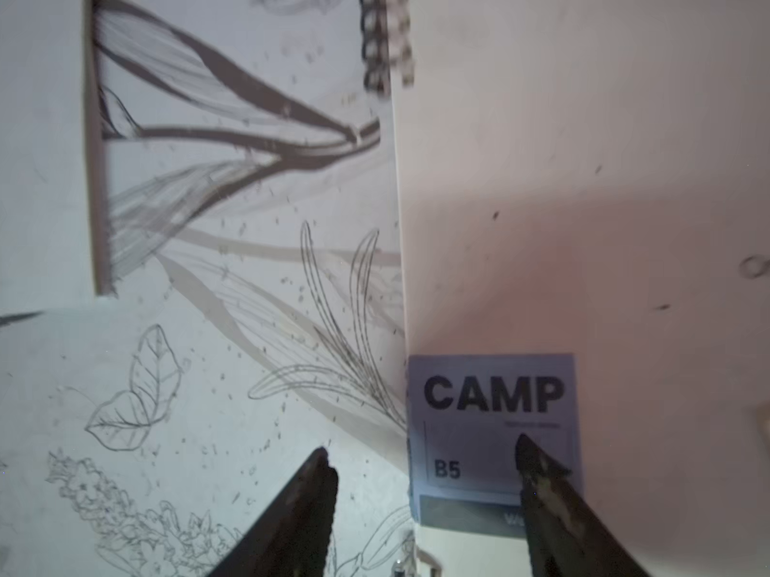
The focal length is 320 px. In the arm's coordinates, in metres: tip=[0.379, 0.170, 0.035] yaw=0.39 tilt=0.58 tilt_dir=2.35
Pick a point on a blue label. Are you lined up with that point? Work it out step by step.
Blue label: at (492, 429)
Going straight down, the gripper lands at: (441, 441)
Error right in the image ≈ 0.017 m
Error up in the image ≈ 0.005 m
Image right, in the arm's axes = (cos(yaw), sin(yaw)) = (cos(0.39), sin(0.39)) = (0.925, 0.380)
Image up, in the arm's axes = (-sin(yaw), cos(yaw)) = (-0.380, 0.925)
Move = error right × image right + error up × image up = 0.017 × (0.925, 0.380) + 0.005 × (-0.380, 0.925) = (0.014, 0.011) m
New position = tip + move = (0.379, 0.170) + (0.014, 0.011) = (0.393, 0.181) m
Distance to move = √(0.014² + 0.011²) = 0.018 m
Lined up (within 0.02 m)? 0.018 < 0.02, so yes
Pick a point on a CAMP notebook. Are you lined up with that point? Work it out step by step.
CAMP notebook: at (621, 199)
Going straight down, the gripper lands at: (441, 441)
Error right in the image ≈ 0.060 m
Error up in the image ≈ 0.077 m
Image right, in the arm's axes = (cos(yaw), sin(yaw)) = (cos(0.39), sin(0.39)) = (0.925, 0.380)
Image up, in the arm's axes = (-sin(yaw), cos(yaw)) = (-0.380, 0.925)
Move = error right × image right + error up × image up = 0.060 × (0.925, 0.380) + 0.077 × (-0.380, 0.925) = (0.026, 0.094) m
New position = tip + move = (0.379, 0.170) + (0.026, 0.094) = (0.405, 0.264) m
Distance to move = √(0.026² + 0.094²) = 0.098 m
Lined up (within 0.02 m)? 0.098 ≥ 0.02, so no
